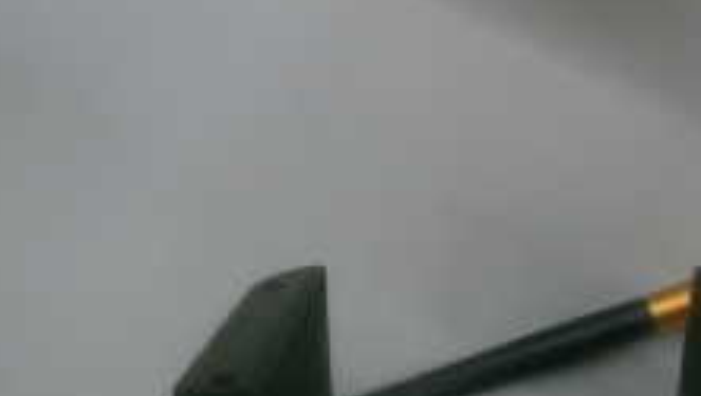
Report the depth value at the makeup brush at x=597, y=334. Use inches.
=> 5.0
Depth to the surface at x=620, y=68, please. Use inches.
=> 6.0
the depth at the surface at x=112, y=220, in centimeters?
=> 18.3
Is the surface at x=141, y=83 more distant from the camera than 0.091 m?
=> yes
